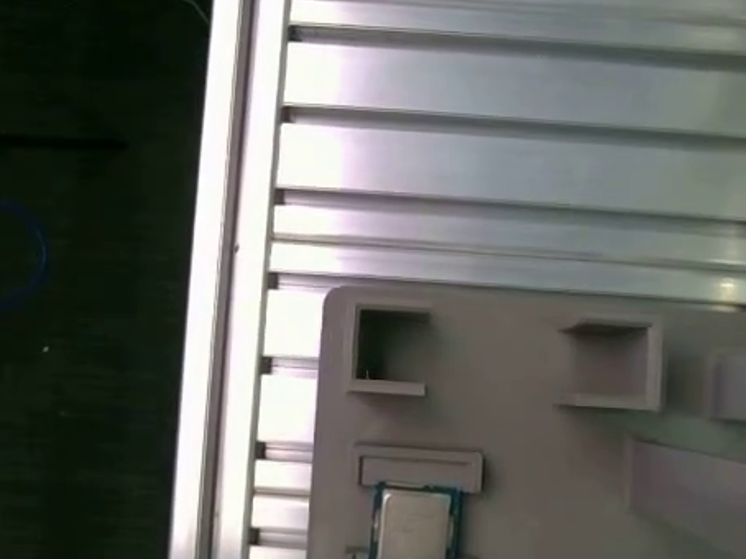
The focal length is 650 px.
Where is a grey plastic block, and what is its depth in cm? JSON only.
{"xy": [409, 467], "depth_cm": 28.8}
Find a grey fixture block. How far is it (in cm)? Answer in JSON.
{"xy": [613, 365], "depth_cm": 29.3}
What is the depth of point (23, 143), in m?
1.129
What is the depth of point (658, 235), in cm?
30.7
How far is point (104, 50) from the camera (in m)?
1.187
